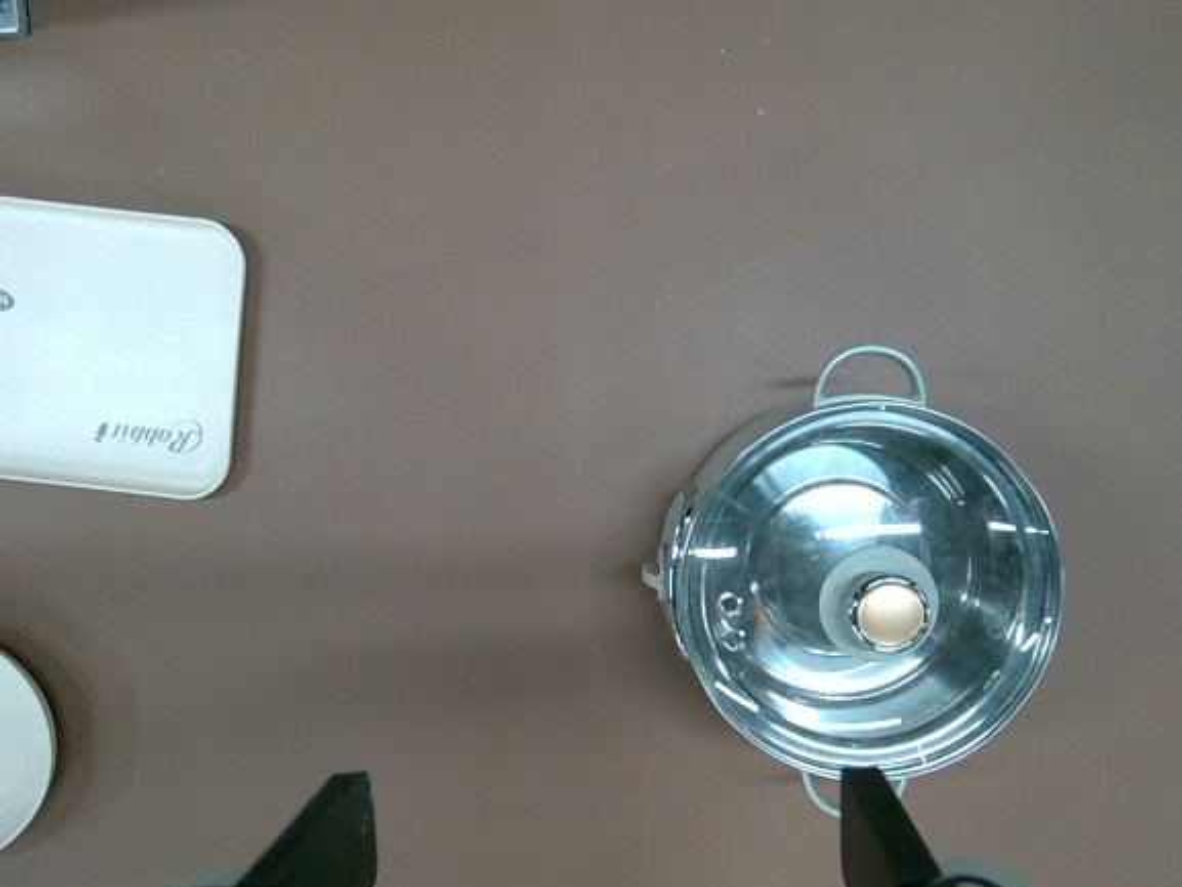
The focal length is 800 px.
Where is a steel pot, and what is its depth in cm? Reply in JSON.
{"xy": [853, 574], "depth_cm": 46.5}
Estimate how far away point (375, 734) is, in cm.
64.9
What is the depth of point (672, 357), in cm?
62.0
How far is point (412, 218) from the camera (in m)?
0.617
